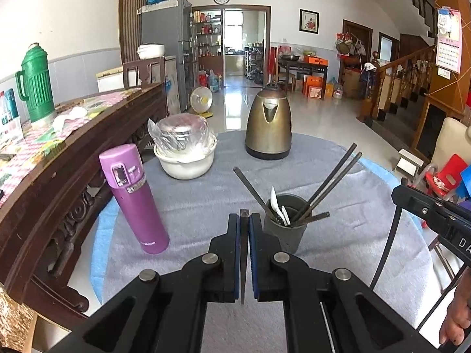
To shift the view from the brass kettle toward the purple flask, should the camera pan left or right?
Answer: Left.
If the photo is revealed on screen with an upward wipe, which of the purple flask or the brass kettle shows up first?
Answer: The purple flask.
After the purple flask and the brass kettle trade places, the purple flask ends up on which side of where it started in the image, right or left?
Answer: Right.
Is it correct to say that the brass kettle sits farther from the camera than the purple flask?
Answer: Yes.
